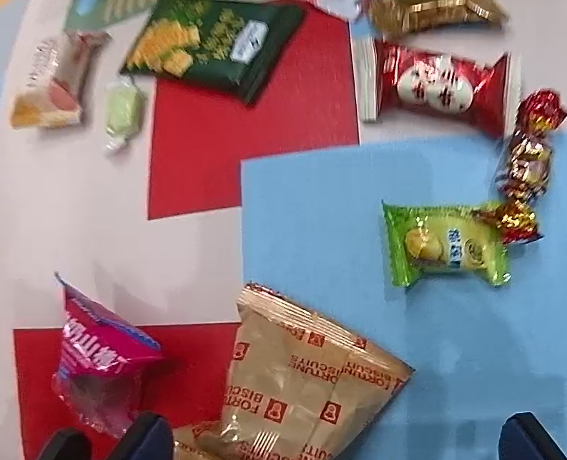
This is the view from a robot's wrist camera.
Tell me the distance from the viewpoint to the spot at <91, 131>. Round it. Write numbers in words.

twenty-two centimetres

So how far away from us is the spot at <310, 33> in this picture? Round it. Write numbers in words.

nineteen centimetres

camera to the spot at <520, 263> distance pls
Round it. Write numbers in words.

fourteen centimetres

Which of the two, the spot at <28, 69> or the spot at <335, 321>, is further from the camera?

the spot at <28, 69>

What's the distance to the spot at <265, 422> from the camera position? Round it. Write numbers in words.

twelve centimetres

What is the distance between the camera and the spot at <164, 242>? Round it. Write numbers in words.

nineteen centimetres

